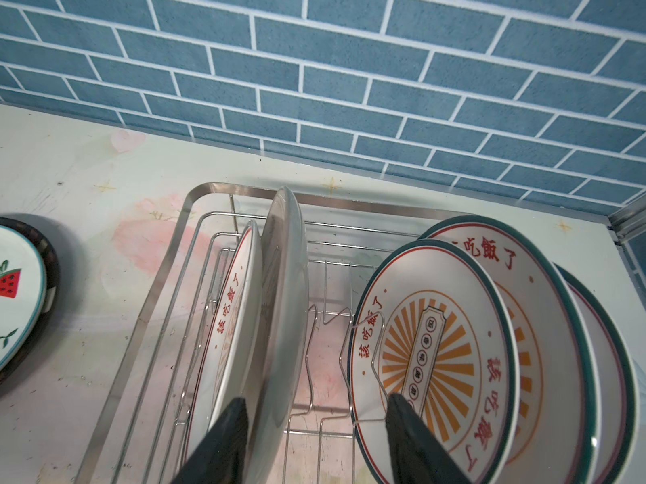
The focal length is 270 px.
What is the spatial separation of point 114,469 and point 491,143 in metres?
0.587

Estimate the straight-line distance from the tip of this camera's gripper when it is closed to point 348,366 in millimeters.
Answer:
213

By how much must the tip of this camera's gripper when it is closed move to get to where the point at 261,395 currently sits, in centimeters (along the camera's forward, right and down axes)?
(0.5, -1.8, -0.1)

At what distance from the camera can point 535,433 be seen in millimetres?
146

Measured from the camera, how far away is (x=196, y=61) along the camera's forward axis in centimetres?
38.2

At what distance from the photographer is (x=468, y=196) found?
0.488 meters

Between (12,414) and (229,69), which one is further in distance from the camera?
(229,69)

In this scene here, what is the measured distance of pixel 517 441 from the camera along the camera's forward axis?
0.156m

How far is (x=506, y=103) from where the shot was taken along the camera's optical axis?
0.379m

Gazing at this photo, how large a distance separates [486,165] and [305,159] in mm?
297

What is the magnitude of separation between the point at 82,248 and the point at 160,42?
0.274 meters

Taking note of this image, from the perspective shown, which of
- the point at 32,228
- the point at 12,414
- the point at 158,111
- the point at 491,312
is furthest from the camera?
the point at 158,111

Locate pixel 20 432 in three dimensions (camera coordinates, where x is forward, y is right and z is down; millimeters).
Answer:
(235, -282, 166)

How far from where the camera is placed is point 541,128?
399mm

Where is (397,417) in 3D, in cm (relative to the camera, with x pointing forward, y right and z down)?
(8.4, 2.3, 5.1)

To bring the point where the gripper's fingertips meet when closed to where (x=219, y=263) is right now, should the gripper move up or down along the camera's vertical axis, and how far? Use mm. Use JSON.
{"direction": "up", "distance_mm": 27}

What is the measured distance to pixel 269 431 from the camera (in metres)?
0.095

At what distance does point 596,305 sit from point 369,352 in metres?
0.175

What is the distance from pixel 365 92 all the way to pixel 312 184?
0.467 feet

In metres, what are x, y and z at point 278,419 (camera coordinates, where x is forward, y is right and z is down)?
(0.099, -0.017, 0.063)

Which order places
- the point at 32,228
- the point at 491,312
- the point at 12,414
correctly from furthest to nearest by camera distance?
the point at 32,228 → the point at 12,414 → the point at 491,312

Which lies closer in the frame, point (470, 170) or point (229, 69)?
point (229, 69)

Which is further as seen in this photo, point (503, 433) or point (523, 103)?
point (523, 103)

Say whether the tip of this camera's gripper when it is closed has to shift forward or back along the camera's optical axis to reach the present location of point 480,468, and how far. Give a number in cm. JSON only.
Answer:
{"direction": "forward", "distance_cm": 5.3}

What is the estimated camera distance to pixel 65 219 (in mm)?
350

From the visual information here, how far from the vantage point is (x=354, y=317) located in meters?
0.303

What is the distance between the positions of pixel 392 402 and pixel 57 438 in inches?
13.01
